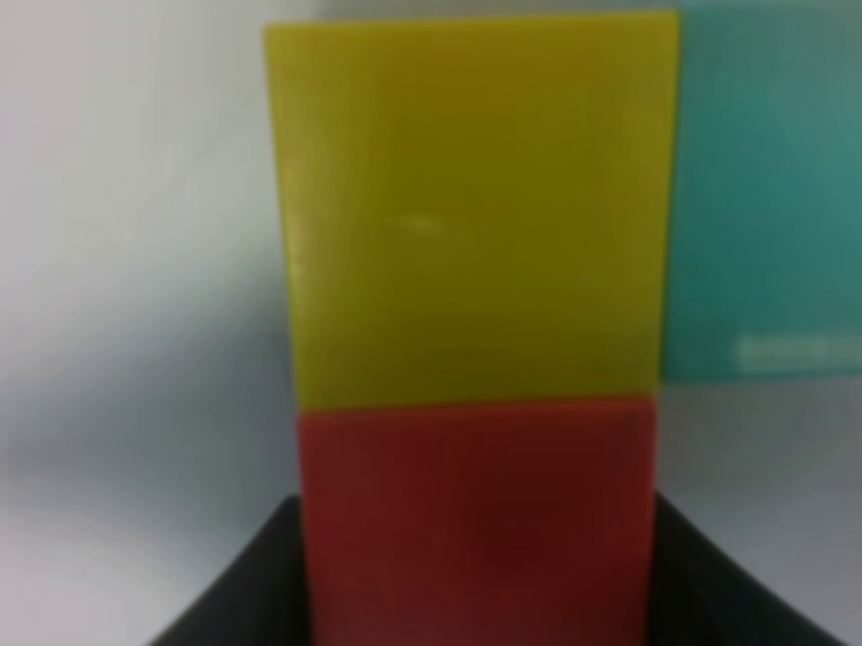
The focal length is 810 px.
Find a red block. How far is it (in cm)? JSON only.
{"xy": [472, 526], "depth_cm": 9.7}
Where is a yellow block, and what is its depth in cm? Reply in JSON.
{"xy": [472, 217], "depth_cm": 8.8}
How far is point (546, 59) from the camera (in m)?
0.084
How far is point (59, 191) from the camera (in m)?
0.115
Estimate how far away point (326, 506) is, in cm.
9.7
